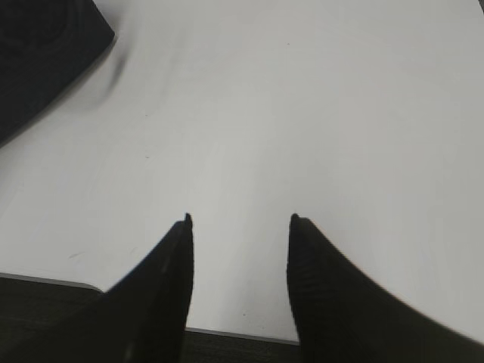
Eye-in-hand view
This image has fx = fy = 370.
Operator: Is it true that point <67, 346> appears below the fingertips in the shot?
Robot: yes
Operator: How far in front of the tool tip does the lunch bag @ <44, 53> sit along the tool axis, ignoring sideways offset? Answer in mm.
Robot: 319 mm
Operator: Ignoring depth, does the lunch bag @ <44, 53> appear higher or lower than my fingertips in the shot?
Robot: higher
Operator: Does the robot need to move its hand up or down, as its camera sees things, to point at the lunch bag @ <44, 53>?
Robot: up
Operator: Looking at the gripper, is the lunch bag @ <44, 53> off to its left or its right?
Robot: left
